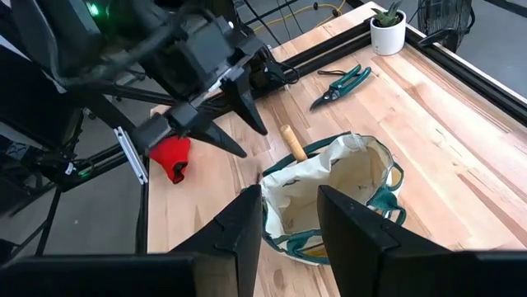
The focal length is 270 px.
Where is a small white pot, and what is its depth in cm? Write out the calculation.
Pixel: (387, 36)
Opposite edges: (370, 32), (404, 32)
Apparent size = 404 - 370 = 34 px
Actual size ≈ 7.4 cm
Distance = focal length * actual size / apparent size = 270 * 7.4 / 34 = 58.8 cm
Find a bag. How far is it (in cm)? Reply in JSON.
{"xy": [356, 167], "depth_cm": 39.6}
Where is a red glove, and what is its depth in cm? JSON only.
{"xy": [169, 153], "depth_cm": 62.3}
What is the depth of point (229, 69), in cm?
29.3
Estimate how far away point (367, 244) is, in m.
0.07
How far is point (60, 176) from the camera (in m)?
0.73
